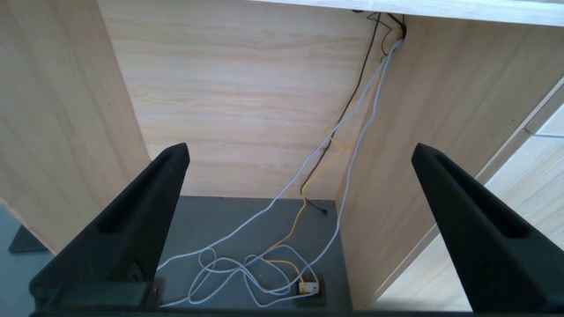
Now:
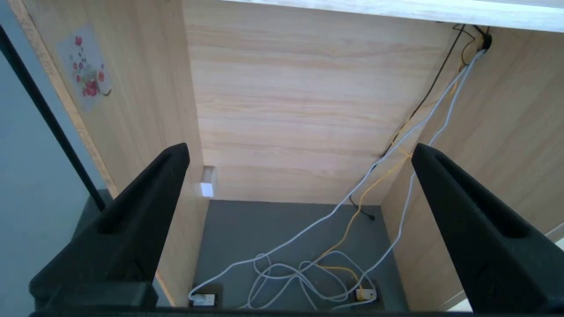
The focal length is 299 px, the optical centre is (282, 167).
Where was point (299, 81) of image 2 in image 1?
[227, 74]
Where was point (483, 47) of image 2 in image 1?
[402, 37]
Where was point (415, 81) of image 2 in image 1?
[343, 73]
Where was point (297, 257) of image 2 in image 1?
[243, 251]
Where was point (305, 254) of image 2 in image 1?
[252, 248]
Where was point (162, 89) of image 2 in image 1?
[62, 78]
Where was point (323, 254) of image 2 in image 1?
[270, 248]
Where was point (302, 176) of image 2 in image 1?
[250, 170]
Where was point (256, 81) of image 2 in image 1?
[185, 74]
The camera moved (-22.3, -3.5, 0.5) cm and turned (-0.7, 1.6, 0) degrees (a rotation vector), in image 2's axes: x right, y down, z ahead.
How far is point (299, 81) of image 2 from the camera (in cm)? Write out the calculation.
Match in image 1: (227, 74)
Lens distortion: small
Without the rotation = (227, 74) rotated by (0.7, -1.6, 0) degrees = (218, 69)
Disparity in x = 218 - 299 = -81 px
Pixels from centre = 218 - 282 = -64 px
Depth = (focal length * move right - pixels from centre * move ahead) / disparity = (299 * (-22.3) - (-64) * 0.5) / (-81) = (-6667.7 - (-32)) / (-81) = -6635.7 / (-81) = 81.9 cm
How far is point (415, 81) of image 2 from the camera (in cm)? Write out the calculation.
Match in image 1: (343, 73)
Lens distortion: small
Without the rotation = (343, 73) rotated by (0.7, -1.6, 0) degrees = (335, 69)
Disparity in x = 335 - 415 = -80 px
Pixels from centre = 335 - 282 = 53 px
Depth = (focal length * move right - pixels from centre * move ahead) / disparity = (299 * (-22.3) - 53 * 0.5) / (-80) = (-6667.7 - 26.5) / (-80) = -6694.2 / (-80) = 83.7 cm
